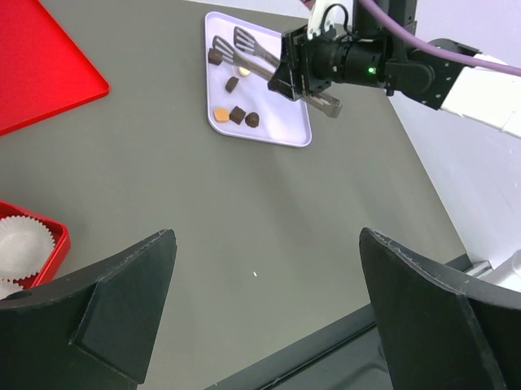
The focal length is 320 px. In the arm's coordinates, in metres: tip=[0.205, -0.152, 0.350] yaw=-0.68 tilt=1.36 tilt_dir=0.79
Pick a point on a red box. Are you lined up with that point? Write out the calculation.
Red box: at (8, 210)
Where the gripper would land, going straight down: (157, 312)
Offset right in the picture ≈ -0.188 m
Offset up in the picture ≈ 0.096 m
Picture right, in the arm's axes = (cos(yaw), sin(yaw)) = (cos(-0.68), sin(-0.68)) = (0.778, -0.629)
Picture up, in the arm's axes = (-sin(yaw), cos(yaw)) = (0.629, 0.778)
Move = offset right * picture right + offset up * picture up = -0.188 * (0.778, -0.629) + 0.096 * (0.629, 0.778) = (-0.086, 0.193) m
Goal = tip + move = (0.205, -0.152) + (-0.086, 0.193) = (0.119, 0.041) m
Length of the move = sqrt((-0.086)^2 + 0.193^2) = 0.211 m
Lined up (within 0.02 m)? 0.211 >= 0.02, so no
